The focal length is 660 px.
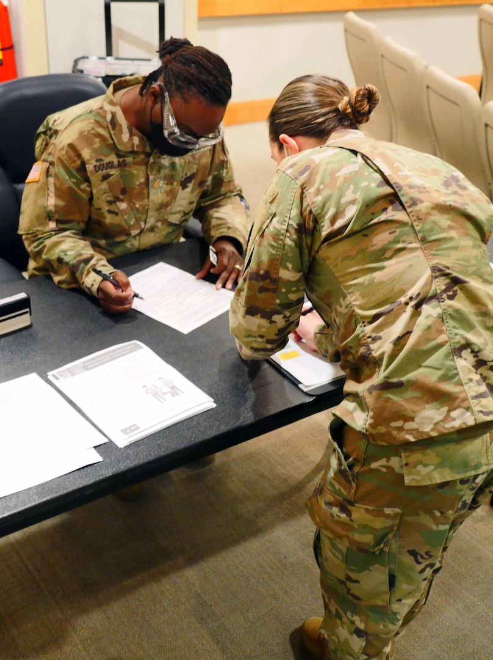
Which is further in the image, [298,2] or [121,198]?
[298,2]

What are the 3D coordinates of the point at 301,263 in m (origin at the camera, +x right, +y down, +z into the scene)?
(0.09, -0.11, 1.13)

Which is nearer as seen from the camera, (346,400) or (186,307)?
(346,400)

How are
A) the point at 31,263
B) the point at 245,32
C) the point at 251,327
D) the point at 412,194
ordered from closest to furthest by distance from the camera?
the point at 412,194 < the point at 251,327 < the point at 31,263 < the point at 245,32

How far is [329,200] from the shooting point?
1057mm

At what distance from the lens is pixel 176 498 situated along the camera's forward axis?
6.59ft

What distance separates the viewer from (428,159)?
1115mm

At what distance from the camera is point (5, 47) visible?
11.9ft

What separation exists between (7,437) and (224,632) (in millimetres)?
818

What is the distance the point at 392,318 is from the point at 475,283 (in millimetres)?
142

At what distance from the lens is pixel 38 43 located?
3.60 metres

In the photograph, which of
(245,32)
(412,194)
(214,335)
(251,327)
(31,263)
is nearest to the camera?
(412,194)

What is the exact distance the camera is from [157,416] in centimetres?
126

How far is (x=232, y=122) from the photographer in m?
5.25

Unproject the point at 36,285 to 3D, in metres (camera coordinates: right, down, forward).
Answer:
(-0.53, -0.11, 1.67)

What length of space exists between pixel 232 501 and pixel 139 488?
28 centimetres

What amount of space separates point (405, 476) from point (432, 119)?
2599mm

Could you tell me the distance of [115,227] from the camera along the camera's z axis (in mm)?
1811

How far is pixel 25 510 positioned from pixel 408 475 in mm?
611

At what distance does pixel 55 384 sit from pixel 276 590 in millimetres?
860

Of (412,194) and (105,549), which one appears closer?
(412,194)

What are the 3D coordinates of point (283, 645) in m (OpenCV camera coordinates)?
(0.09, 0.77, 1.62)

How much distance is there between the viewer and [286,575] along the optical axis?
180 cm
